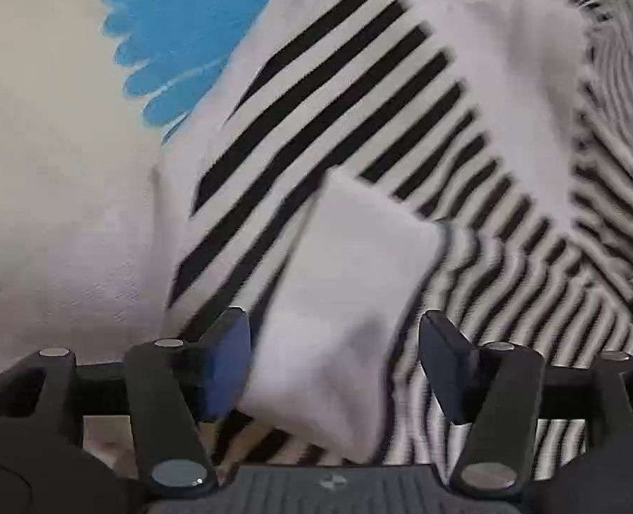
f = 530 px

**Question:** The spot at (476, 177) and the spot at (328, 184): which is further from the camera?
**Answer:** the spot at (476, 177)

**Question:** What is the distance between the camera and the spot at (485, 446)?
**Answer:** 0.068m

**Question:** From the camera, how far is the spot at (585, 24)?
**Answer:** 0.268m

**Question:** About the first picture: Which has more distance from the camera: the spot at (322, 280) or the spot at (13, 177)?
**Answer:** the spot at (322, 280)

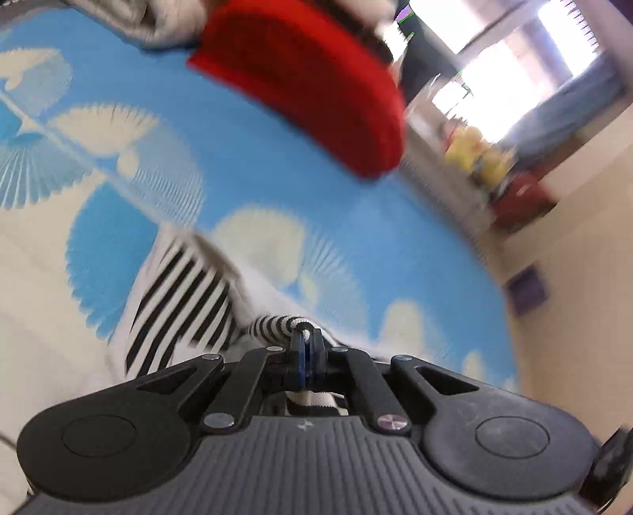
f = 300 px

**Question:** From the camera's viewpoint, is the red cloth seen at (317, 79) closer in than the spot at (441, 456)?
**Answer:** no

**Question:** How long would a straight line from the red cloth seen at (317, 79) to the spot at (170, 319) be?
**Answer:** 0.521m

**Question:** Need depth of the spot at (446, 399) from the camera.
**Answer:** 0.064m

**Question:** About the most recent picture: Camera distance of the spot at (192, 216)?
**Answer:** 0.315m

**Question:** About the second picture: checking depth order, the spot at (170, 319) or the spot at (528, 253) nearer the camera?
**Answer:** the spot at (170, 319)

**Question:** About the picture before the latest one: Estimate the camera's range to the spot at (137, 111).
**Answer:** 0.199m

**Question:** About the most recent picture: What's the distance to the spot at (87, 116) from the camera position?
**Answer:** 0.266m

